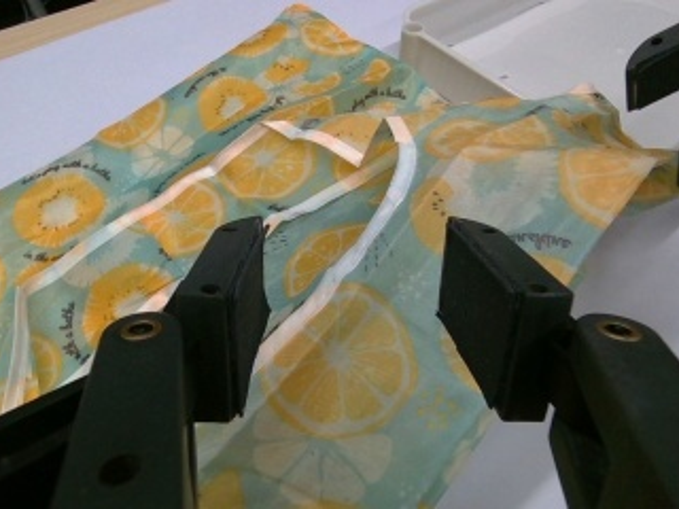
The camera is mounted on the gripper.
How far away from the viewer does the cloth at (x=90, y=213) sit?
Roughly 25.6 cm.
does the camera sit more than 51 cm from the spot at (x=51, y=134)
No.
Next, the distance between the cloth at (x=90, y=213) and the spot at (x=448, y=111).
Straight line: 20.0 cm.
